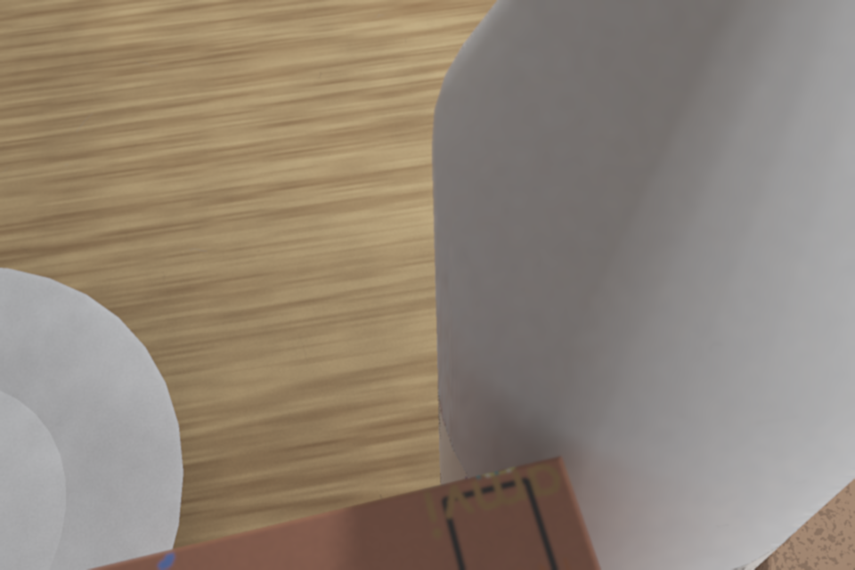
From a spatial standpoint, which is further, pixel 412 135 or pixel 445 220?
pixel 412 135

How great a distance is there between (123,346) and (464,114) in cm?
27.7

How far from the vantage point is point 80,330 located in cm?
36.1

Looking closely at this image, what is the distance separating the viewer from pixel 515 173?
105mm

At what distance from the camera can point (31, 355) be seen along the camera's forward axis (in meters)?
0.361

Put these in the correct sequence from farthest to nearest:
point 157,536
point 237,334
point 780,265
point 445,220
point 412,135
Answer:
1. point 412,135
2. point 237,334
3. point 157,536
4. point 445,220
5. point 780,265

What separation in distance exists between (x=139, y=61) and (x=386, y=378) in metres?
0.247

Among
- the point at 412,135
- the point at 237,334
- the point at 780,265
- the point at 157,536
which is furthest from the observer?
the point at 412,135

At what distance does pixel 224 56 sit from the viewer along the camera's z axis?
1.563 ft

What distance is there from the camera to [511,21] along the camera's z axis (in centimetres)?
10.9

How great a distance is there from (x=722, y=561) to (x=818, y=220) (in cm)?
9.0

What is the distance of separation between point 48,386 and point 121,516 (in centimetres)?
7.2

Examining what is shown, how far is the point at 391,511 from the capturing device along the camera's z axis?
0.117 meters

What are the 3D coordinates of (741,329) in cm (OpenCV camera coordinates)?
(3.5, 0.5, 9.5)

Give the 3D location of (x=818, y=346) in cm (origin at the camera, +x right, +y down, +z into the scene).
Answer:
(4.4, 0.7, 9.5)

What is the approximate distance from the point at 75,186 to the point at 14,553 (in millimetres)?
185

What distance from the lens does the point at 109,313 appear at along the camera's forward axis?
0.362m

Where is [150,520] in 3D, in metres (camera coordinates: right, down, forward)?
(-0.103, 0.088, 0.314)

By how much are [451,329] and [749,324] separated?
5.6 centimetres

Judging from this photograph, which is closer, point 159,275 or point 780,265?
point 780,265

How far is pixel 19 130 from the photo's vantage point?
448 millimetres

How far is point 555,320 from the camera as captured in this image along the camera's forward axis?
105 mm
